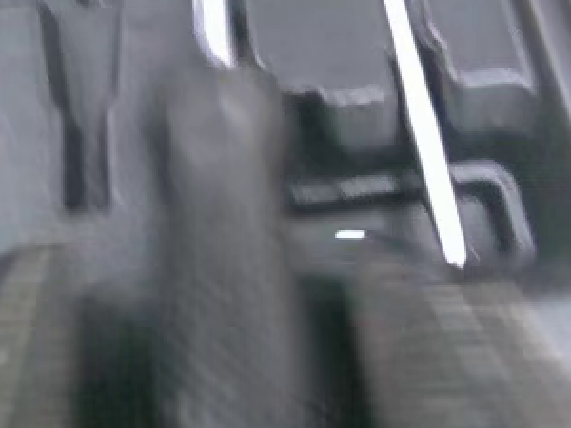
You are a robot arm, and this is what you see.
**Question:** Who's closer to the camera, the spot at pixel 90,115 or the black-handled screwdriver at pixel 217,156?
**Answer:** black-handled screwdriver at pixel 217,156

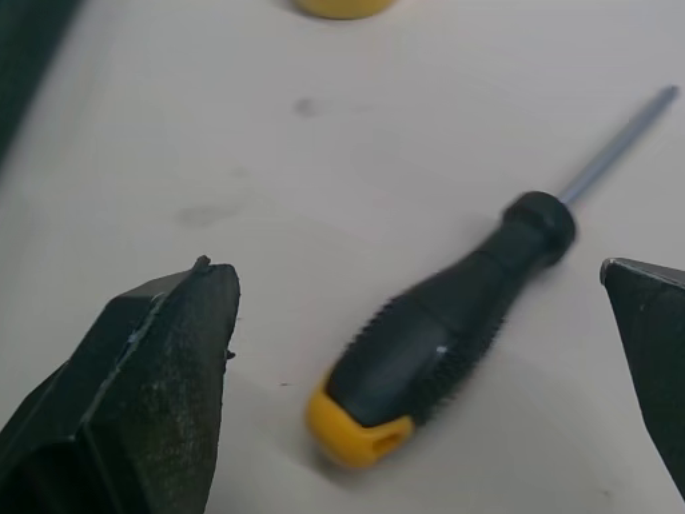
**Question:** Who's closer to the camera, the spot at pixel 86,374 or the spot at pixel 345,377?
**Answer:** spot at pixel 86,374

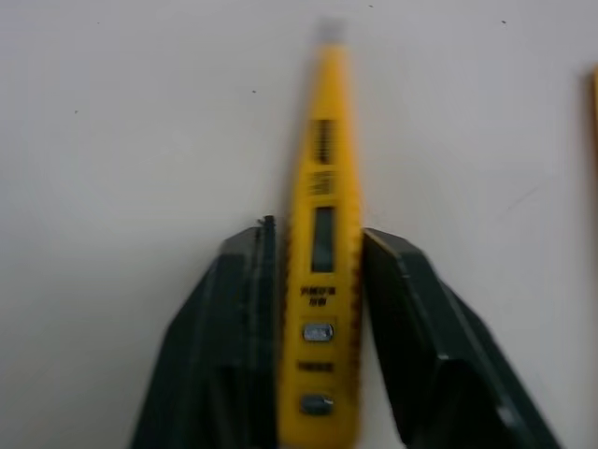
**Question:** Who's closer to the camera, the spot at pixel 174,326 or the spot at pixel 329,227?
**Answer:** spot at pixel 174,326

